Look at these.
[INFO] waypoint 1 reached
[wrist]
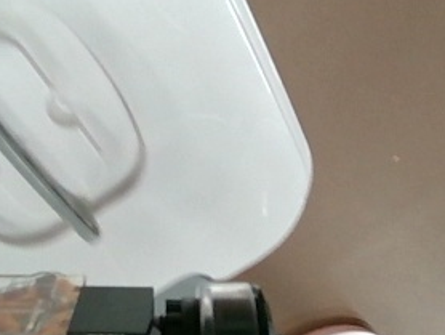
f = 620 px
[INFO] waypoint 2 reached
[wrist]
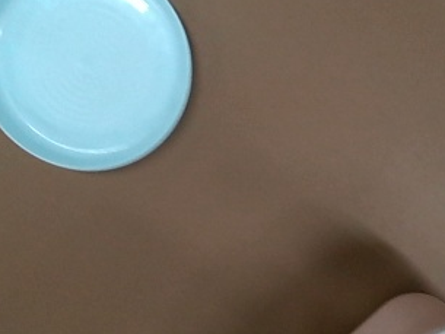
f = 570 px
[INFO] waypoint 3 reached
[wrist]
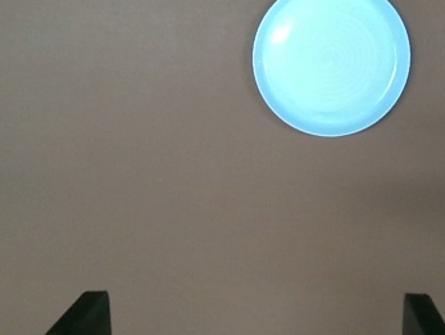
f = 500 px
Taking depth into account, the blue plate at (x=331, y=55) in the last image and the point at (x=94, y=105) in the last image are 31 cm apart.
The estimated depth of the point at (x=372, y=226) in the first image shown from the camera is 65 cm.
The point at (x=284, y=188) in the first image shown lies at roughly 36 cm from the camera.
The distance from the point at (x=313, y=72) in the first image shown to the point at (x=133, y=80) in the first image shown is 26 cm.
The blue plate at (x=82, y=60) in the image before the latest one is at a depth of 52 cm.
